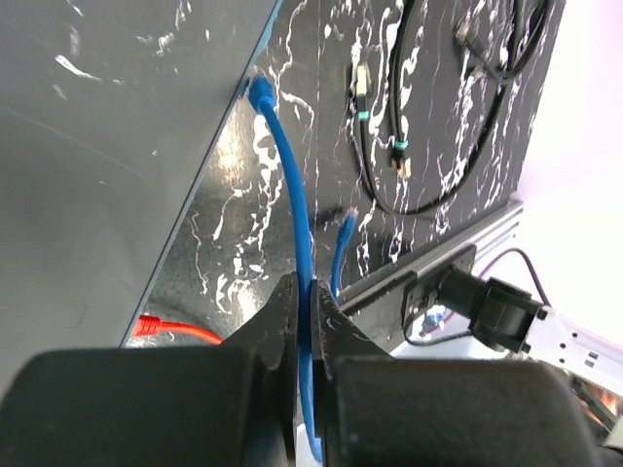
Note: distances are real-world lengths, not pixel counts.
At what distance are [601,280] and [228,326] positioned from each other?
0.727 metres

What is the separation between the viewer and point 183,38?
0.178 meters

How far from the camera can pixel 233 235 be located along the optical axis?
0.293m

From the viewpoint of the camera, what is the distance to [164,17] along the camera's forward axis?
0.557 feet

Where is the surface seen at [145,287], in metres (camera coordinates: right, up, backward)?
(-0.093, -0.028, -0.210)

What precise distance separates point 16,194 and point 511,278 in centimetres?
88.9

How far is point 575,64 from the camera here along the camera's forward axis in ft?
2.025

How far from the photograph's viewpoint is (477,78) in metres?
0.463

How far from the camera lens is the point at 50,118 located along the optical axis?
0.505 ft

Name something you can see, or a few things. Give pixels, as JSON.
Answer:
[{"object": "blue plug", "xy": [259, 94]}, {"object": "blue cable", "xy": [292, 185]}]

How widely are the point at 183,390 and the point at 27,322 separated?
0.186 meters

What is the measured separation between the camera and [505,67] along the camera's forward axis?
507 millimetres

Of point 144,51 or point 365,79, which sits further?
point 365,79

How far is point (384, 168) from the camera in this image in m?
0.398

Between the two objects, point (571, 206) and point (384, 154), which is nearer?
point (384, 154)

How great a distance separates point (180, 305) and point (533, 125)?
658mm

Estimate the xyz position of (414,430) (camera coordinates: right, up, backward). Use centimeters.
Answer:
(1.1, -2.0, -3.9)

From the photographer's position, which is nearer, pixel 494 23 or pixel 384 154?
pixel 384 154
